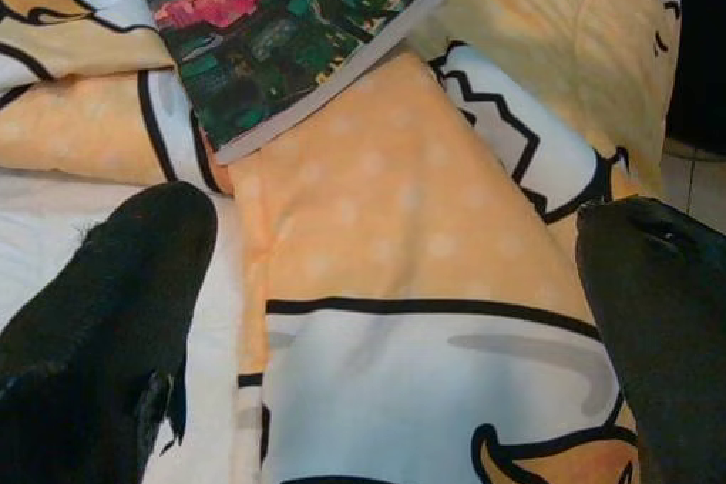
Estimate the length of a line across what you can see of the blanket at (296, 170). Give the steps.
Actual size ≈ 41.8 cm
Endpoints: (17, 168), (657, 173)
Size in pixels = √((657 - 17)² + (173 - 168)²) = 640 px
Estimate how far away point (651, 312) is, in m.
0.079
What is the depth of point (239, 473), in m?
0.227
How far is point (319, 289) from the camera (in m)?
0.250
